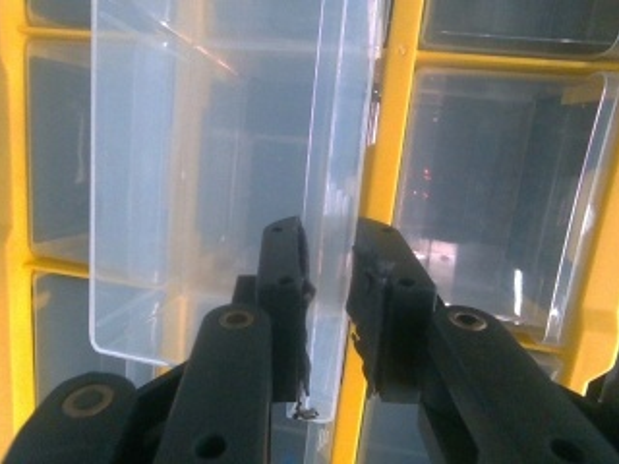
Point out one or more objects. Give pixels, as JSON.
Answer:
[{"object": "clear drawer", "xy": [215, 194]}]

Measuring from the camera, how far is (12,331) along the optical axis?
0.222 m

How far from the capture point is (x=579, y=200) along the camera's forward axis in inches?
7.30

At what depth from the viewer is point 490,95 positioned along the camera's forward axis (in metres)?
0.199

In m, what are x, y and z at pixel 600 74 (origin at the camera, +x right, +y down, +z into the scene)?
(0.120, -0.065, 0.180)

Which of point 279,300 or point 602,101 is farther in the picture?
point 602,101

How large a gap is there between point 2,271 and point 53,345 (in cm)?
5.1

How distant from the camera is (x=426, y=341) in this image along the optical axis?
7.5 centimetres

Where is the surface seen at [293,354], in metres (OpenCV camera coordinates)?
(-0.003, 0.023, 0.077)

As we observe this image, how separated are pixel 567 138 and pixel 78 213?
0.787ft

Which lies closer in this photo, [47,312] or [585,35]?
[585,35]

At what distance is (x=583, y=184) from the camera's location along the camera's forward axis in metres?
0.185

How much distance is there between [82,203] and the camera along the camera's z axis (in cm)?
21.5

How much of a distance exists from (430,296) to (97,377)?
0.056m

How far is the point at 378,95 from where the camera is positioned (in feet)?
0.604

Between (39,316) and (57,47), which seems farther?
(39,316)

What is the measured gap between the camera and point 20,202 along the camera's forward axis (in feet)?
0.700

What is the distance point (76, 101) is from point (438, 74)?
0.178 metres
